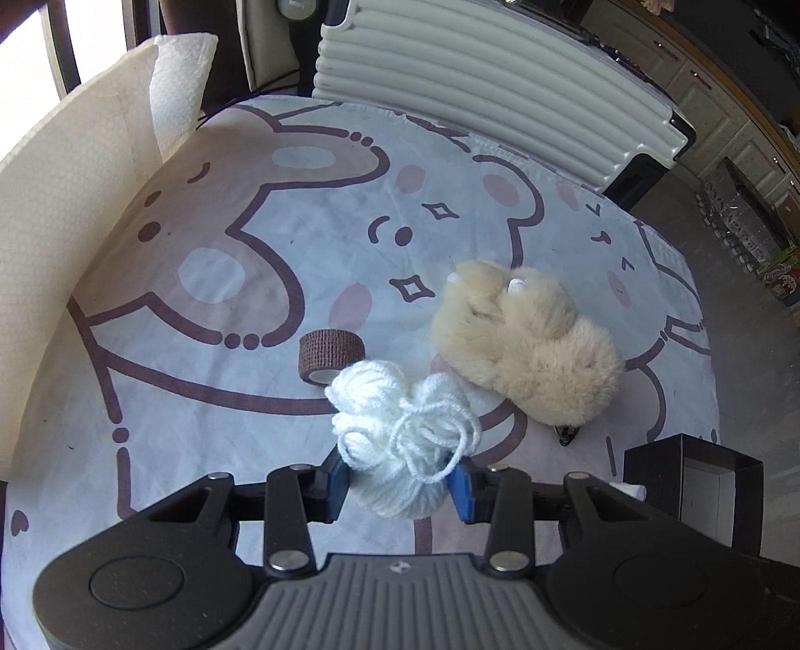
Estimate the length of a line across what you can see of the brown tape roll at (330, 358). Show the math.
Actual span ~ 4.1 cm
Edge pixels: (298, 358), (365, 358)
Apparent span = 365 - 298 = 67 px
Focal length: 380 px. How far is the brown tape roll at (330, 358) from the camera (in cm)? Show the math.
Depth = focal length * actual span / apparent span = 380 * 4.1 / 67 = 23.3 cm
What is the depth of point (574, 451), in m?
0.276
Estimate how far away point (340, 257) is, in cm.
29.1
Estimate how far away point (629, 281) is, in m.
0.375
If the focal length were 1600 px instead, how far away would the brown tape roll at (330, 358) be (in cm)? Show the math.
Depth = focal length * actual span / apparent span = 1600 * 4.1 / 67 = 97.9 cm
